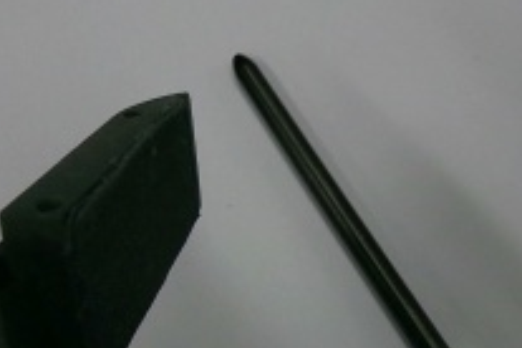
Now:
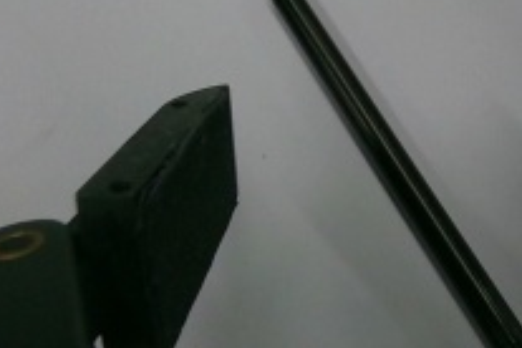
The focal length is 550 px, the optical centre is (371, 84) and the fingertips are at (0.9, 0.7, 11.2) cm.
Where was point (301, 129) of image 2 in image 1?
[262, 186]
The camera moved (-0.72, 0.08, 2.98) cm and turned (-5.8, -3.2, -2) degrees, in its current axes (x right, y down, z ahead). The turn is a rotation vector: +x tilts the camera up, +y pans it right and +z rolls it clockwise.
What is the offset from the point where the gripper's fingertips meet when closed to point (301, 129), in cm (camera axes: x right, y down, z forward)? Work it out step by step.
Match in image 1: (262, 186)
Lens distortion: small, but the parallax is too slight for a reliable depth
Estimated depth ≈ 12.9 cm
Right of the camera = (x − centre x) × depth ÷ focal length = (301 − 371) × 12.9 ÷ 550 = -1.6 cm
Down from the camera = (y − centre y) × depth ÷ focal length = (129 − 84) × 12.9 ÷ 550 = 1.1 cm
From the fingertips = (right, down, depth) − fingertips = (-1.6, 1.1, 12.9) − (0.9, 0.7, 11.2) = (-2.5, 0.4, 1.7) cm
Between the fingers? maybe
